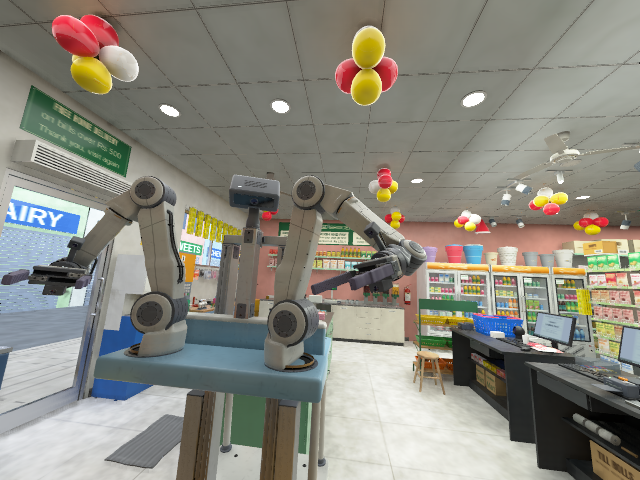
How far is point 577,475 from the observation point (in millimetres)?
1828

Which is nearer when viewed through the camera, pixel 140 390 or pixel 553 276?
pixel 140 390

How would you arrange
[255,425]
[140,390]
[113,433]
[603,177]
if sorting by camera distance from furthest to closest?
1. [603,177]
2. [140,390]
3. [113,433]
4. [255,425]

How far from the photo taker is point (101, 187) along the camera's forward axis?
8.340ft

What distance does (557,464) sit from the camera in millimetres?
1928

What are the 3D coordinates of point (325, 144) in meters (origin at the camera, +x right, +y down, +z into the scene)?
(0.069, -1.206, 3.029)

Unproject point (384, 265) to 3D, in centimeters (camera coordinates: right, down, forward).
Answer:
(10.9, 4.3, 40.5)

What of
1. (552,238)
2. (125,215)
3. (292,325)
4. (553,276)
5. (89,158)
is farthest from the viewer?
(552,238)

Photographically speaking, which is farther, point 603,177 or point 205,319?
point 603,177

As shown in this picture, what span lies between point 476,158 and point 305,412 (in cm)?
348.9

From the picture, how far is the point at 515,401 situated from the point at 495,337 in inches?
33.00

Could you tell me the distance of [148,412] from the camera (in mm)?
2436

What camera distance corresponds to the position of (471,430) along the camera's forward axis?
2406mm

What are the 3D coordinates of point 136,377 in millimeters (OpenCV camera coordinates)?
(-418, 313, 546)

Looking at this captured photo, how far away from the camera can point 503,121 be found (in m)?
2.45

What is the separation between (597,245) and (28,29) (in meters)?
7.73

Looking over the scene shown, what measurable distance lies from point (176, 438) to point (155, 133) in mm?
3264

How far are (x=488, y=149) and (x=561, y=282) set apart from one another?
168.79 inches

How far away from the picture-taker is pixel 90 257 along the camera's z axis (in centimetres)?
64.2

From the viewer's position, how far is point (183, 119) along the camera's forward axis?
2.68m

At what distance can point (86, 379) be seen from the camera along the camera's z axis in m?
2.65

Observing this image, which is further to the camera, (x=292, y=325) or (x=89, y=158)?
(x=89, y=158)

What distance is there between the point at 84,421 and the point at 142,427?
57.7 cm
